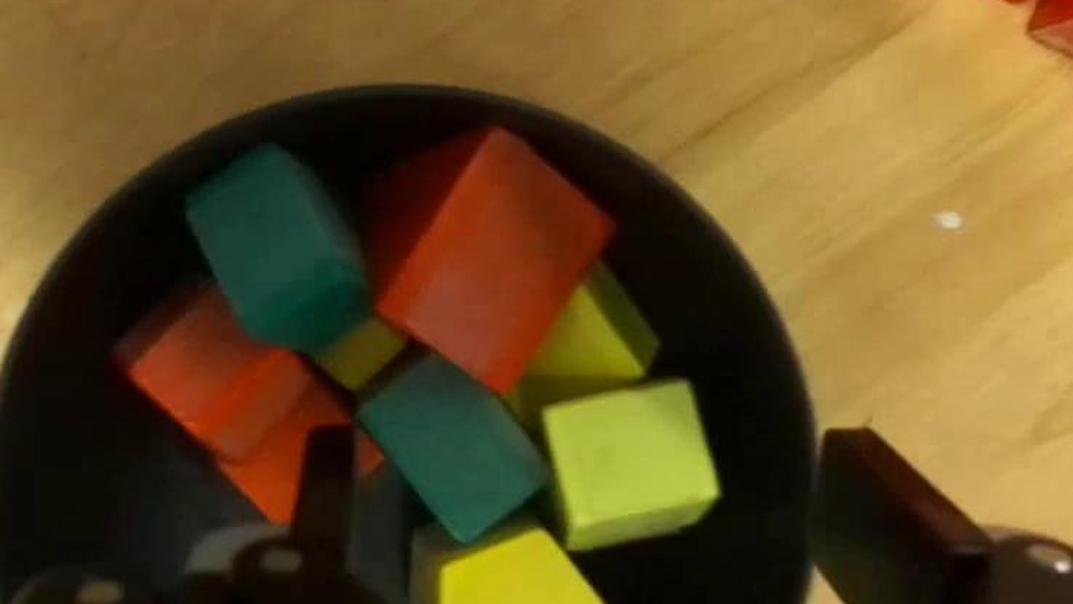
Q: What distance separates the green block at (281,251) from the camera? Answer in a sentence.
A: The camera sees the green block at (281,251) at a depth of 8.4 inches.
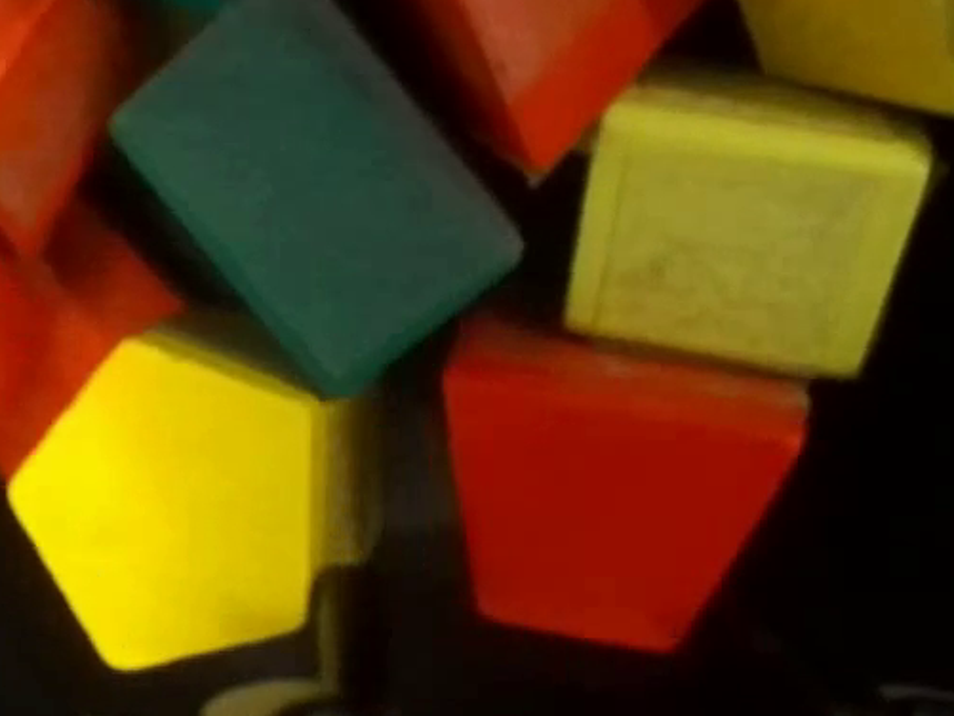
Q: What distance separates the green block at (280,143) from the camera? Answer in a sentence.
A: The camera sees the green block at (280,143) at a depth of 5.6 inches.
